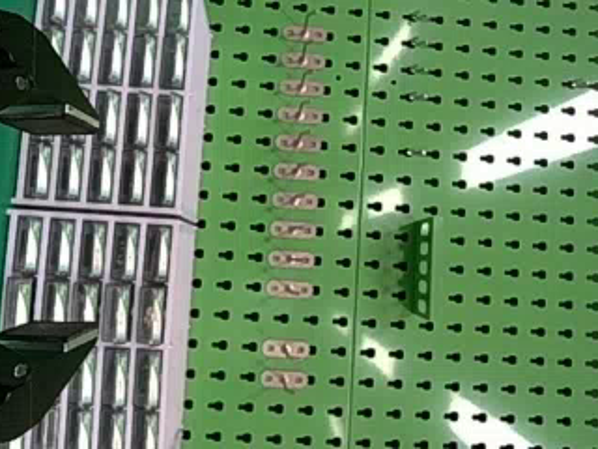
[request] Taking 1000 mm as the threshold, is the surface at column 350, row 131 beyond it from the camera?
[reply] no
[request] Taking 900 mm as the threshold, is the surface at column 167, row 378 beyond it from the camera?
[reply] no
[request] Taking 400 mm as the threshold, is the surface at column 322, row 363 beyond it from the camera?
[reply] yes
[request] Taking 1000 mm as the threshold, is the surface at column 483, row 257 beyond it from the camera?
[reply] no
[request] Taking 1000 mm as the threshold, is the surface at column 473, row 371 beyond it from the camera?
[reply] no
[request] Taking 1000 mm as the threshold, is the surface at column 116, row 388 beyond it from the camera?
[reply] no
